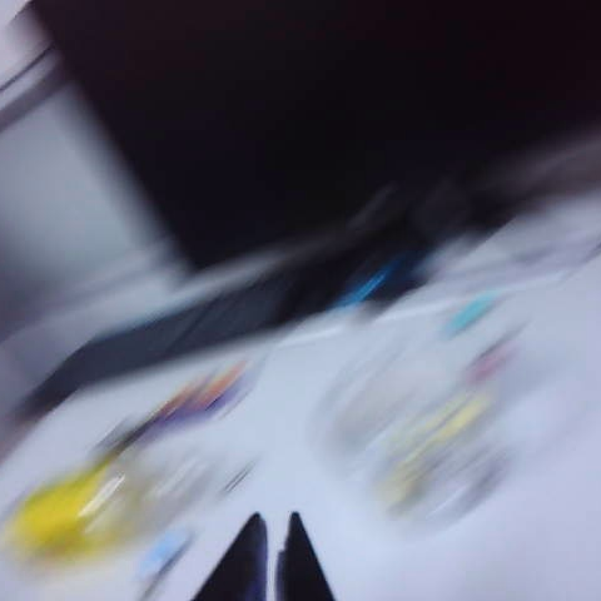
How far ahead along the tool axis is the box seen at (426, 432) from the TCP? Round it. 0.22 m
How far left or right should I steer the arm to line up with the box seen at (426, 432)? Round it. 0.07 m to the right
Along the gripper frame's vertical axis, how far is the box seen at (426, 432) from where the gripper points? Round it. 0.20 m down
